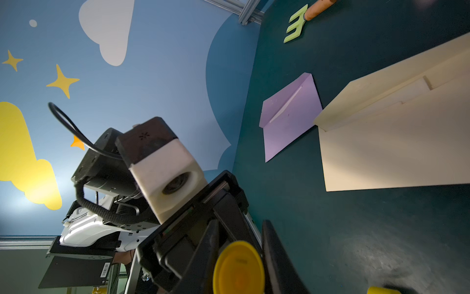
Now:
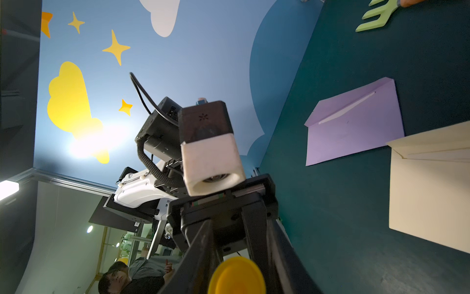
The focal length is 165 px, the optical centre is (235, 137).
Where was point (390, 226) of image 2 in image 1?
[327, 190]
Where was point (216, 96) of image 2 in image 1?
[177, 115]
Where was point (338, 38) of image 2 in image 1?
[273, 50]
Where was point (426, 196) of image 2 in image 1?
[343, 156]
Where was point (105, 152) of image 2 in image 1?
[57, 195]
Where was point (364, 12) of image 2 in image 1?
[286, 27]
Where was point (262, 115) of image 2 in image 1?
[225, 127]
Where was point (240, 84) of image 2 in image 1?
[198, 101]
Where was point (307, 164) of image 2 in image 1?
[266, 160]
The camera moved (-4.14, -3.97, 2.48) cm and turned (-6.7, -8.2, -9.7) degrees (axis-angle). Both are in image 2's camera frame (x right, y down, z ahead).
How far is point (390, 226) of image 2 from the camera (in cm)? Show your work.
Match in image 1: (327, 190)
Lens distortion: small, but non-square pixels can throw off triangulation
Estimated depth ≈ 23.1 cm
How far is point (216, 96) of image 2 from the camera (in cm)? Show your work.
Match in image 1: (177, 115)
Lens distortion: small
With the camera's turn undone = (177, 115) rotated by (6.7, 8.2, 9.7) degrees = (207, 89)
Shift in x = 207 - 216 = -9 px, too small to triangulate
Estimated depth ≈ 67.0 cm
